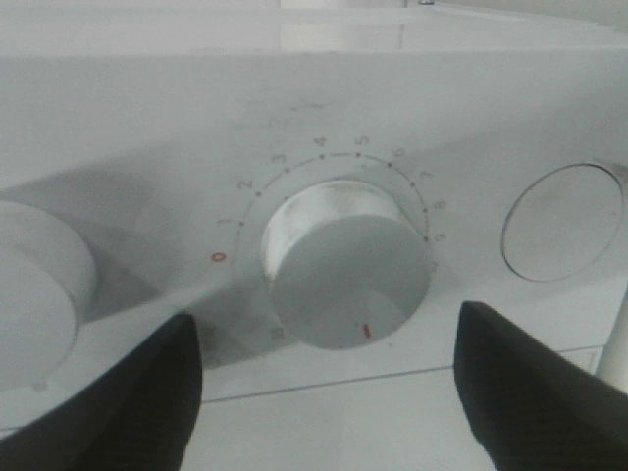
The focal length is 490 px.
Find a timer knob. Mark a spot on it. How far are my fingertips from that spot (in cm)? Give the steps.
Where the fingertips would meet: pixel (334, 382), depth: about 11.6 cm
Timer knob: pixel (348, 266), depth: about 10.6 cm
Forward = object depth - fingertip depth = 10.6 - 11.6 = -1.0 cm
Right of the fingertips: about 0.3 cm
Down from the fingertips: about -2.8 cm
Straight-line distance = sqrt(forward^2 + right^2 + down^2) = sqrt((-1.0)^2 + 0.3^2 + (-2.8)^2) = 3.0 cm
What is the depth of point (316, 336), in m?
0.11
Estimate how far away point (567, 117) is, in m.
0.12
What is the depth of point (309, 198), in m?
0.11
